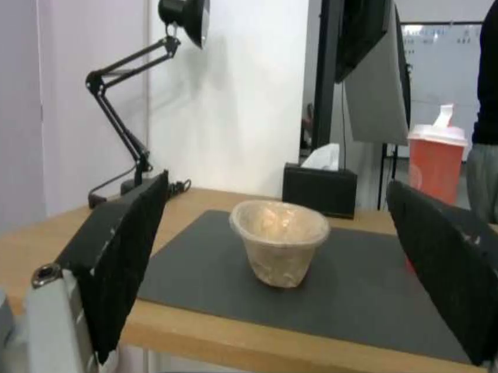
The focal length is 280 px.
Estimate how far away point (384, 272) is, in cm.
47.9
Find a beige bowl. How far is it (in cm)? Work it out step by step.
Location: (273, 261)
Edge pixels: (231, 213), (311, 259)
Apparent size = √((311 - 231)² + (259 - 213)²) = 92 px
True size ≈ 13.1 cm
Distance = focal length · true size / apparent size = 280 · 13.1 / 92 = 39.9 cm
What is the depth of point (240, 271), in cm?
45.3
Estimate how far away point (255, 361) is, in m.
0.310
